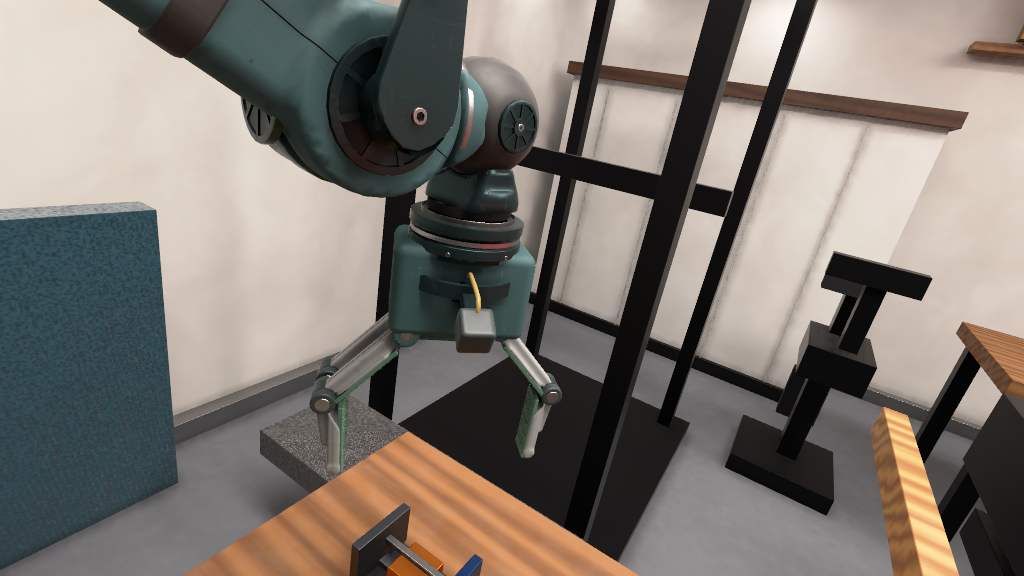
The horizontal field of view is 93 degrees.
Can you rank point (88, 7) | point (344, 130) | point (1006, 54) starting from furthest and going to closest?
1. point (1006, 54)
2. point (88, 7)
3. point (344, 130)

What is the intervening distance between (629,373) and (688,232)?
2007 millimetres

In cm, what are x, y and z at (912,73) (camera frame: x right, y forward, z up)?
(215.5, 263.0, 115.4)

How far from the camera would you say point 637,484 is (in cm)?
187.2

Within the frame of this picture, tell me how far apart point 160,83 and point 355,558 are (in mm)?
1447

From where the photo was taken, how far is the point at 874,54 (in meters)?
2.697

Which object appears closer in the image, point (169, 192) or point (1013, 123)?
point (169, 192)

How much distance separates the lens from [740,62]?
3.040m

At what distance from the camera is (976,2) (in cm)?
244.9

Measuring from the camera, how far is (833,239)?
251.4cm

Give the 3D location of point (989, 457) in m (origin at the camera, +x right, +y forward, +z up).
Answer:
(0.931, 0.954, -0.331)

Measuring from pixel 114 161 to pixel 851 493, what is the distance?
297.1cm

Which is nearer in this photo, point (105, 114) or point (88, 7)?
point (88, 7)

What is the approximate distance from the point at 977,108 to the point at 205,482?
3861 mm

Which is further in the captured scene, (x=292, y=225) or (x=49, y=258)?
(x=292, y=225)

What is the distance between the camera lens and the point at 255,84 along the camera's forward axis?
0.223 metres

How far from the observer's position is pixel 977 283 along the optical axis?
266.9cm

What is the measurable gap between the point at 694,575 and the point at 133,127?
7.099 feet

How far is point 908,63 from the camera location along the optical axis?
8.630 ft

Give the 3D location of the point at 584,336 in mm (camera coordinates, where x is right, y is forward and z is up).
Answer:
(472, 3179, -315)

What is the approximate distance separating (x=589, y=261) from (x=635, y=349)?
7.246 feet

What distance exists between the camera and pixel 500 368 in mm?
2509

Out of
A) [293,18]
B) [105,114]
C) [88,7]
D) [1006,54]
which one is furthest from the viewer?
[1006,54]
